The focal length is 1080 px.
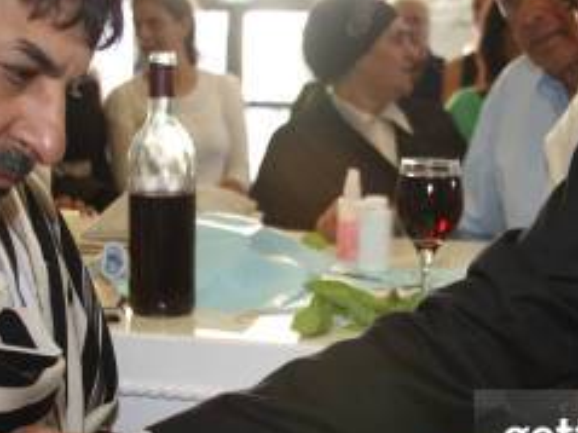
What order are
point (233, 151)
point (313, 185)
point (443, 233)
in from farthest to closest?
point (233, 151) > point (313, 185) > point (443, 233)

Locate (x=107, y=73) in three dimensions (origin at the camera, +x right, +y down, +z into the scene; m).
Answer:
(-2.08, -1.63, 12.72)

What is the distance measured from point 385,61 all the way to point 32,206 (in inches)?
113

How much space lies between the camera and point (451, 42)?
11.3m

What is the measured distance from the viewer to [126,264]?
2464mm

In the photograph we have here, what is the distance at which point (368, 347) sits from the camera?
65.0 inches

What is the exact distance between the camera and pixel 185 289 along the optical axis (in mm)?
2278

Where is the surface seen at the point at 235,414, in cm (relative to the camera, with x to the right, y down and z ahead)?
(-8, 29, 158)

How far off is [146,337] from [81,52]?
66 centimetres

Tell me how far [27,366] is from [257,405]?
1.11ft

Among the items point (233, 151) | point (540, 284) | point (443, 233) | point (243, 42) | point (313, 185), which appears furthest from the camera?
point (243, 42)

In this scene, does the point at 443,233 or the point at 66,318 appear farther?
the point at 443,233

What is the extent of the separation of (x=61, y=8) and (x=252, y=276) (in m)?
1.00

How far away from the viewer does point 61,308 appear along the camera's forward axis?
185cm

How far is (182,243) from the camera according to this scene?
7.36ft

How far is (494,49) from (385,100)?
1053mm

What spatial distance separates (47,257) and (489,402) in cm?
80

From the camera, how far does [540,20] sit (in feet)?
12.1

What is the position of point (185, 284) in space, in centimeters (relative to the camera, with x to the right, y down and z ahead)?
(-22, 14, 227)

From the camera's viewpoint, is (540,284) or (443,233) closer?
(540,284)

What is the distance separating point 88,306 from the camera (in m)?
1.95

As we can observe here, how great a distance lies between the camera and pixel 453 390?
5.30 feet

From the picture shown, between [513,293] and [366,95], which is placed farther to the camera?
[366,95]
